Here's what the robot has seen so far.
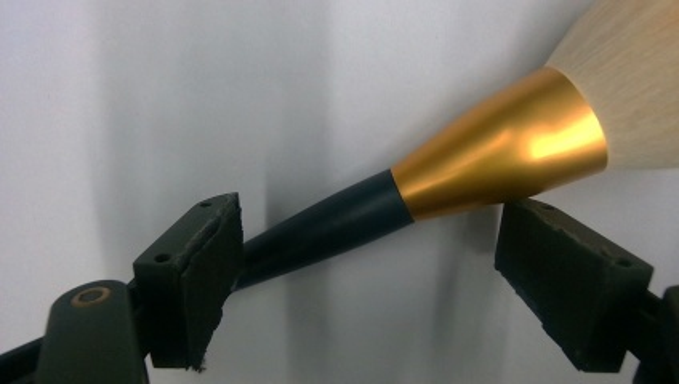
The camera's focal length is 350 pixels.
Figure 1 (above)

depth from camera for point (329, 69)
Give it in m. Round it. 0.11 m from the camera.
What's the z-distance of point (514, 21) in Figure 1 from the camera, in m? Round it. Depth: 0.10 m.
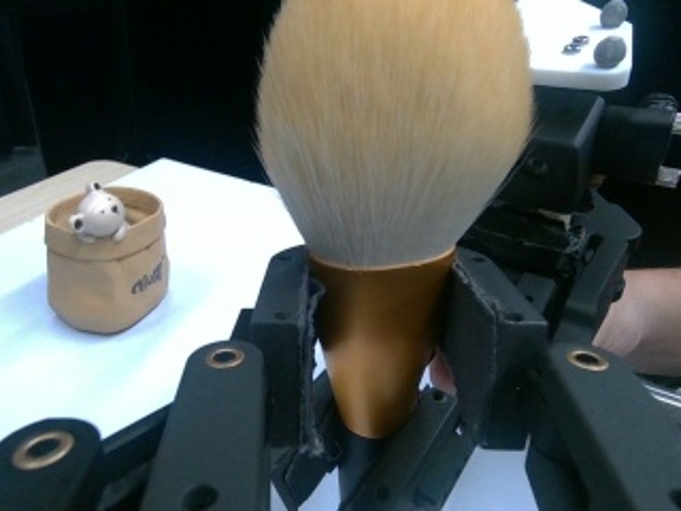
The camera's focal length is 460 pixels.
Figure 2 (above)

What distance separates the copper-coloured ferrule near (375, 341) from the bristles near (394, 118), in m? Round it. They're about 0.04 m apart.
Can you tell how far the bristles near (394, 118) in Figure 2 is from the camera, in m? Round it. Maybe 0.06 m.
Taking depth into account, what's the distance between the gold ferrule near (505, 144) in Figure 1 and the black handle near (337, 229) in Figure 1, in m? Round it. Estimated: 0.04 m.
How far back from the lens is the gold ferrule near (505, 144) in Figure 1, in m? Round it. 0.08 m from the camera.
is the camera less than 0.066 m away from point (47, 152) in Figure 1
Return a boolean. false
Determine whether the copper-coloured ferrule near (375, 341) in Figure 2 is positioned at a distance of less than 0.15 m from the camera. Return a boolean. true
